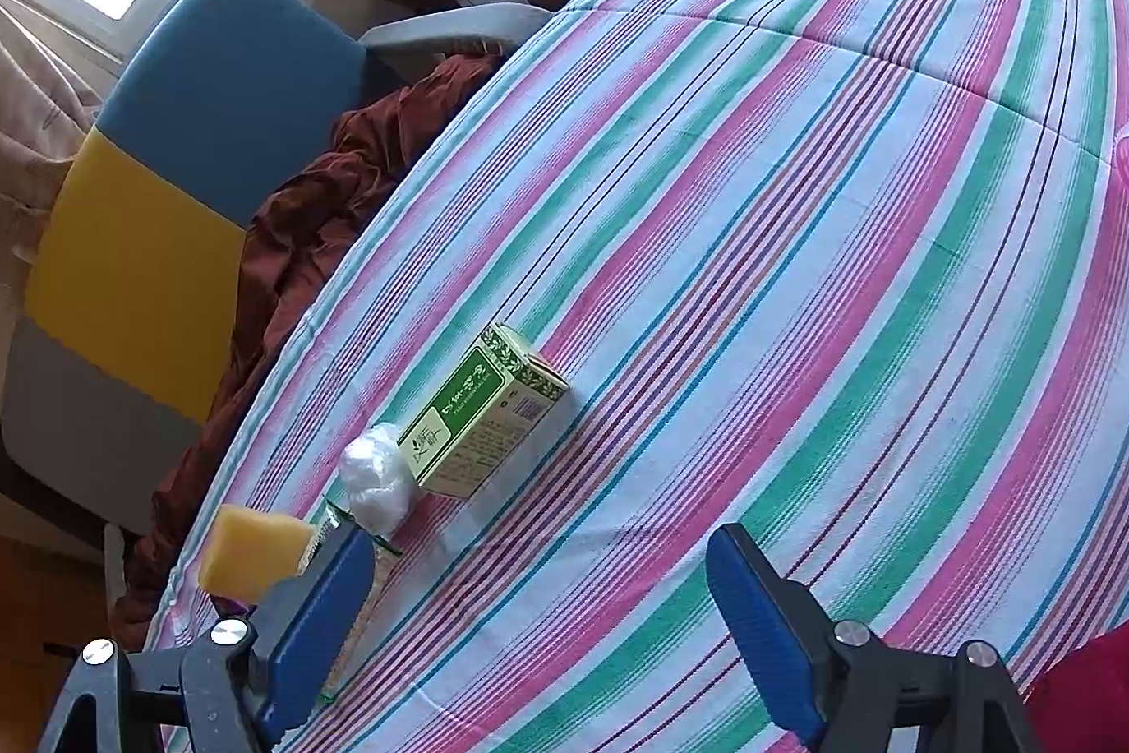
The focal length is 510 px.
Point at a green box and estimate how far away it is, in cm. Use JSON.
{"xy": [501, 387], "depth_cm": 19.5}
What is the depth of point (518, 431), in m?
0.213
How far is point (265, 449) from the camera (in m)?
0.348
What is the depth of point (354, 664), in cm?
22.7
